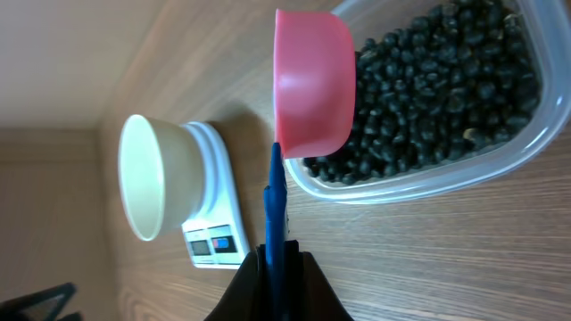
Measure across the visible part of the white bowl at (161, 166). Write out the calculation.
Real span ≈ 13.7 cm
Edge pixels: (161, 121), (161, 234)
Span in pixels = 234 - 121 = 113 px
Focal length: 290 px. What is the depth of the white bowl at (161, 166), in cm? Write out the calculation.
Depth = focal length · real span / span in pixels = 290 · 13.7 / 113 = 35.2 cm
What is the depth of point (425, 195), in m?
0.154
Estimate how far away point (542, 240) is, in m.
0.171
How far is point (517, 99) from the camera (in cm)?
15.0
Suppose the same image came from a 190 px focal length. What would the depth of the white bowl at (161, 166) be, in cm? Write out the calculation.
Depth = focal length · real span / span in pixels = 190 · 13.7 / 113 = 23.0 cm
